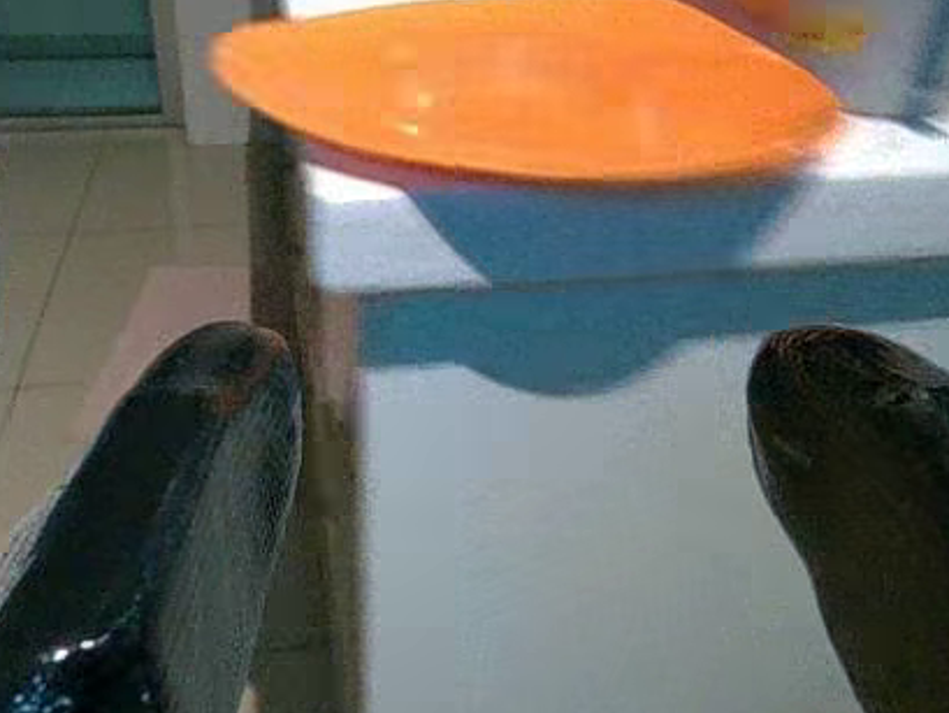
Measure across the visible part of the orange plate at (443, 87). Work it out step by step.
True size ≈ 20.5 cm
Opposite edges: (228, 87), (824, 87)
Size in the image = 824 - 228 = 596 px
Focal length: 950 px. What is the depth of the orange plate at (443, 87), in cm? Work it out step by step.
Distance = focal length · true size / size in the image = 950 · 20.5 / 596 = 32.7 cm
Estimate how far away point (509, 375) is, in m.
0.342
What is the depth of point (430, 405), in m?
0.343
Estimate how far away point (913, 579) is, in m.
0.073
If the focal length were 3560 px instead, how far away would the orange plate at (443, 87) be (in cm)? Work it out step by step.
Distance = focal length · true size / size in the image = 3560 · 20.5 / 596 = 122.4 cm
